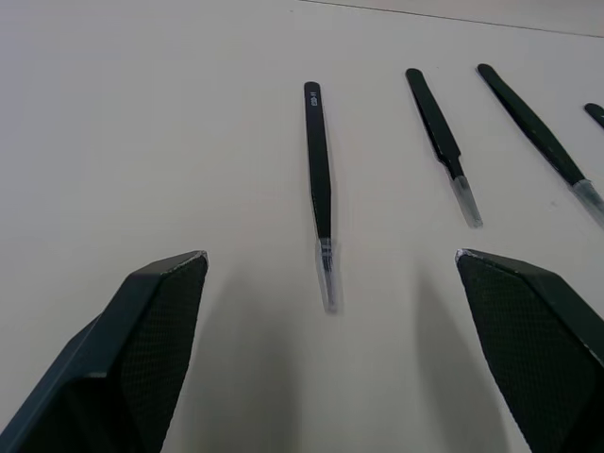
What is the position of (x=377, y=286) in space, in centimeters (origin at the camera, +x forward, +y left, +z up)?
(12.1, -2.5, -2.0)

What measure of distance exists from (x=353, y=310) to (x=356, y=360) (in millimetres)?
15

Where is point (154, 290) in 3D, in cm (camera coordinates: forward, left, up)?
(6.8, 2.7, -1.2)

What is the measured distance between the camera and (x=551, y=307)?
6.4 centimetres

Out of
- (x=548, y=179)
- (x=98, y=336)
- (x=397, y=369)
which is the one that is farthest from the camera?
(x=548, y=179)

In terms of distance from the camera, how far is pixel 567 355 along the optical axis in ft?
0.197

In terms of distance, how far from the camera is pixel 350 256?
0.420ft

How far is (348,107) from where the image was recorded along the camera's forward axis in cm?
18.4

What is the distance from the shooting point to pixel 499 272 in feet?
0.263

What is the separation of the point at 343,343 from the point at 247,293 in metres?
0.033

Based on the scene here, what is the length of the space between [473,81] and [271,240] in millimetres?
157

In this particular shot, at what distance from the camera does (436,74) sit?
210mm

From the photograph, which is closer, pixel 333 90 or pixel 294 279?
pixel 294 279

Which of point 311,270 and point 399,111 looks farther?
point 399,111

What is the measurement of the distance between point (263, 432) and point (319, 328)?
3.2 cm

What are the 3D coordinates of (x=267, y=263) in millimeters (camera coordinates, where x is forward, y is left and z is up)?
(124, 12, -13)

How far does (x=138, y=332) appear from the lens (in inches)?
2.38

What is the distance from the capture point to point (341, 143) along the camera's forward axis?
16.5cm

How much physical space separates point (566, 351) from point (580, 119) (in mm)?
179

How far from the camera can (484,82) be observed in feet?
0.680

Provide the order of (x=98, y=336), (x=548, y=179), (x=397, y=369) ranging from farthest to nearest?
(x=548, y=179) → (x=397, y=369) → (x=98, y=336)

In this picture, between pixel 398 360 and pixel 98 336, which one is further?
pixel 398 360

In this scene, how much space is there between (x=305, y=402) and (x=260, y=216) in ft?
0.215
